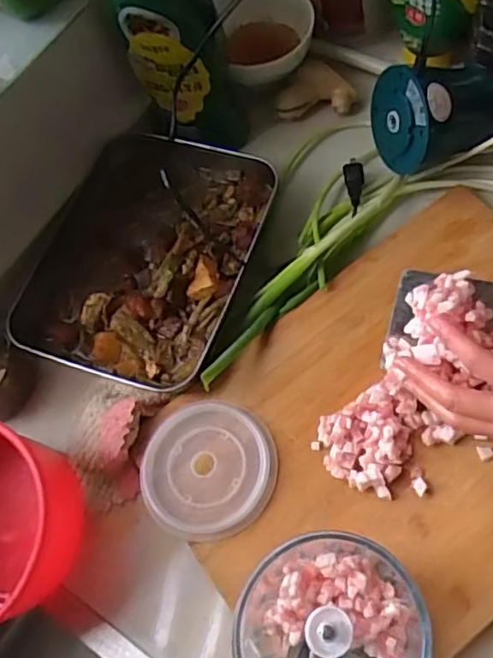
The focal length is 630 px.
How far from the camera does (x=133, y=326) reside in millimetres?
596

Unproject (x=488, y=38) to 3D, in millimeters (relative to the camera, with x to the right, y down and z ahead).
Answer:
(241, -289, 602)

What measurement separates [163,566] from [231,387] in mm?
161

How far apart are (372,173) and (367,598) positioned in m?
0.421

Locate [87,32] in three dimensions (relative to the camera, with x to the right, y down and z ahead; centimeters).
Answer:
(-14.7, -27.6, 59.2)

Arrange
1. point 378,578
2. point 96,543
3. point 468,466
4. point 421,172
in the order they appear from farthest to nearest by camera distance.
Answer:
point 421,172 > point 96,543 > point 468,466 > point 378,578

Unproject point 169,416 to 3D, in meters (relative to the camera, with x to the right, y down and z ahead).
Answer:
(-0.067, 0.076, 0.557)

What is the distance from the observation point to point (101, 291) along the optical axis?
0.618 m

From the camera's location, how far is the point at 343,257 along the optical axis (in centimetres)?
60.1

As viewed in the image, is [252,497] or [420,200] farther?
[420,200]

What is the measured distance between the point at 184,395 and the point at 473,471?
0.256m

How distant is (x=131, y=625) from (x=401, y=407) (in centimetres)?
28.3

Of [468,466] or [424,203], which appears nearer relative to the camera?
[468,466]

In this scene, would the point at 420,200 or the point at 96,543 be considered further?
the point at 420,200

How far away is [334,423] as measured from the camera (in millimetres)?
519

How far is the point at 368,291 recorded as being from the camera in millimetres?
584

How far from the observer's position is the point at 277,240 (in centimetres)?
66.6

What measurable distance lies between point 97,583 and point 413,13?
618mm

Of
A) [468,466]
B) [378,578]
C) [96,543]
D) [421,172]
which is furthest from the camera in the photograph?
[421,172]

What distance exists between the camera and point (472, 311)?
43.5cm

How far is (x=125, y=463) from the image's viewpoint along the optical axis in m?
0.561

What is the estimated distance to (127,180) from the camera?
0.677 m

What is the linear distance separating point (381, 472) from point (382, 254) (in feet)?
0.697
